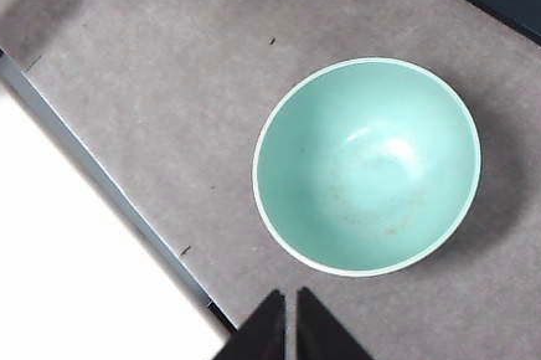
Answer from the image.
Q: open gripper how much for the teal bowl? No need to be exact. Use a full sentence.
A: The teal bowl measures 0.12 m across.
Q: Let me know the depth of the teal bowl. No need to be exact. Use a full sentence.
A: The estimated depth of the teal bowl from the camera is 0.35 m.
